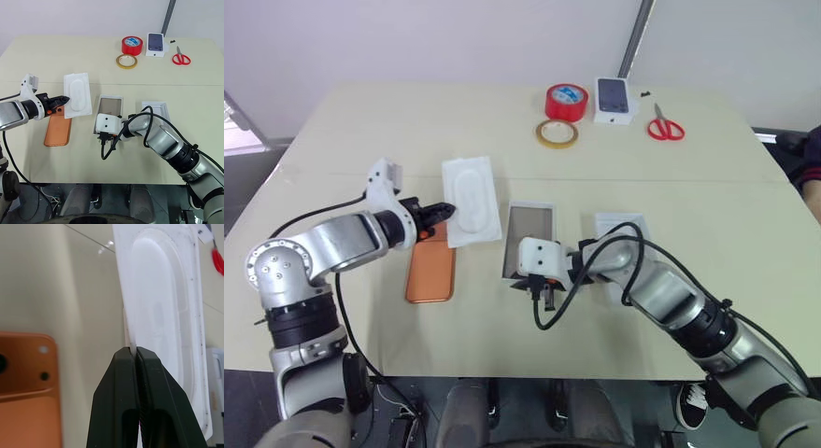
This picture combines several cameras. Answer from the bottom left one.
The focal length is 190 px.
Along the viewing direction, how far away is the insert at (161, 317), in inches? About 6.1in.
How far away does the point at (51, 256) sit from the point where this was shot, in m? Its depth is about 0.186m.
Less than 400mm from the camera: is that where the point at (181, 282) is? Yes
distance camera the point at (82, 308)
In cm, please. Close to 19.4cm.
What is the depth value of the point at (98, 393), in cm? Depth: 6.5cm.
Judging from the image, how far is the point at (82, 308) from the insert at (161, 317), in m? 0.084m
